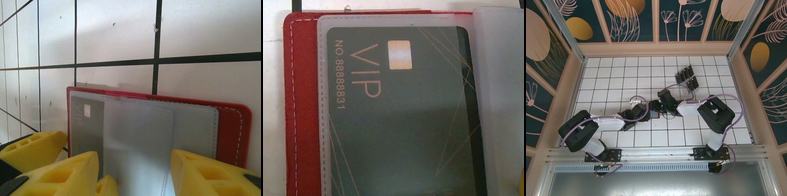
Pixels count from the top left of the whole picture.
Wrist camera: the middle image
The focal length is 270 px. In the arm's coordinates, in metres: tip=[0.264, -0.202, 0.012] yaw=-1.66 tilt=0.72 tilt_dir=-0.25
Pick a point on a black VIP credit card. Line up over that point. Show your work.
Black VIP credit card: pixel (401, 138)
Where the gripper would land: (384, 176)
Offset right in the image ≈ 0.006 m
Offset up in the image ≈ 0.013 m
Image right, in the arm's axes = (cos(yaw), sin(yaw)) = (cos(-1.66), sin(-1.66)) = (-0.089, -0.996)
Image up, in the arm's axes = (-sin(yaw), cos(yaw)) = (0.996, -0.089)
Move = offset right × image right + offset up × image up = 0.006 × (-0.089, -0.996) + 0.013 × (0.996, -0.089) = (0.012, -0.007) m
Target = tip + move = (0.264, -0.202) + (0.012, -0.007) = (0.276, -0.209) m
Distance to move = √(0.012² + (-0.007)²) = 0.014 m
Lined up before the move (within 0.02 m)? 0.014 < 0.02, so yes
